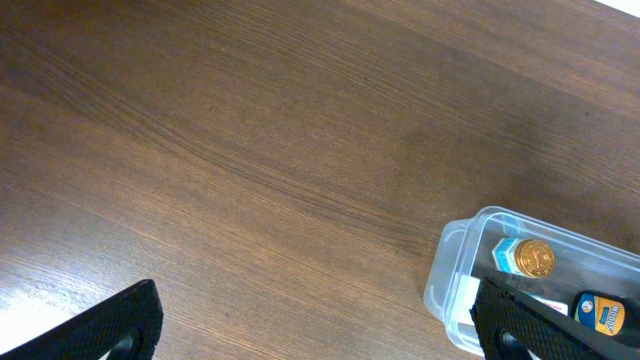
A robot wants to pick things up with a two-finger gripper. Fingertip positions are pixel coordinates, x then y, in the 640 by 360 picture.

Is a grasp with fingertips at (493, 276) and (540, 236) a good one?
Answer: No

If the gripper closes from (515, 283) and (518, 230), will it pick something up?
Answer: No

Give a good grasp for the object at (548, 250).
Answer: [[500, 227], [534, 285]]

